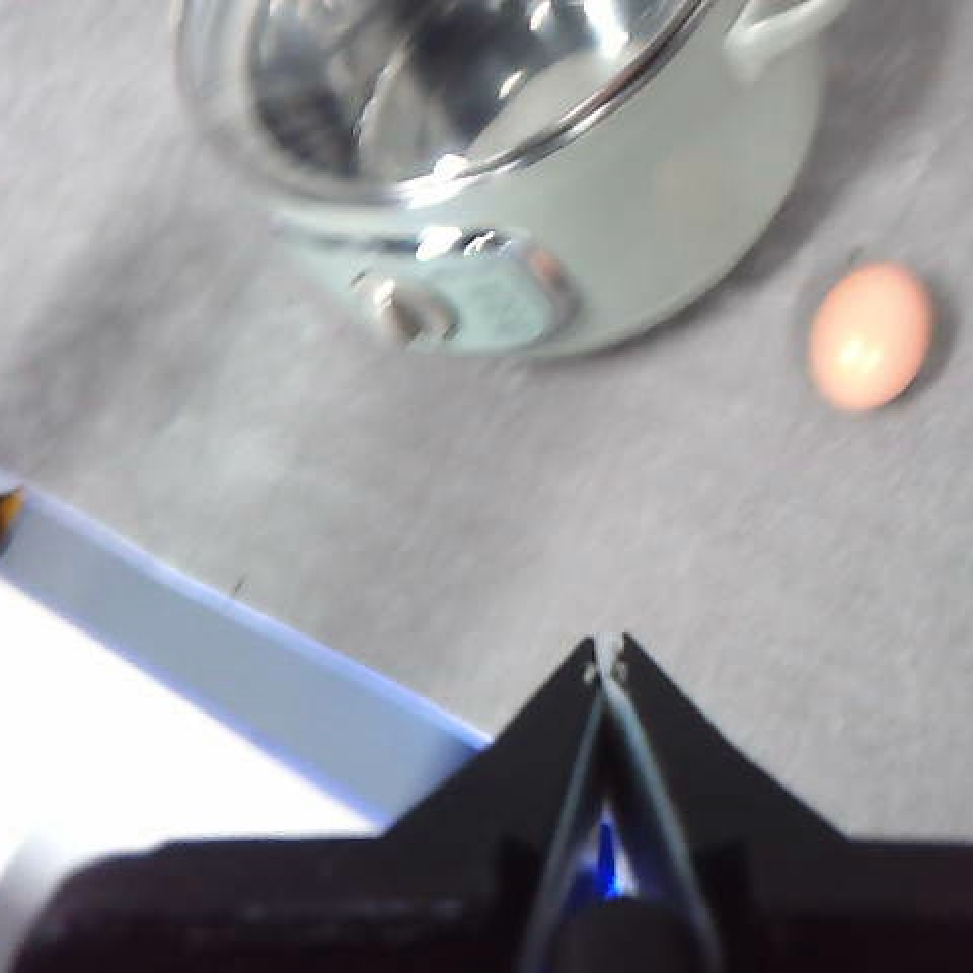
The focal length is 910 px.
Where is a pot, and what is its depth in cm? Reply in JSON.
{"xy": [615, 183], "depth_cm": 31.4}
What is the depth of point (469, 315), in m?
0.35
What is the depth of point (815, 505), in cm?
36.7
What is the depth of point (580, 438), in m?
0.41
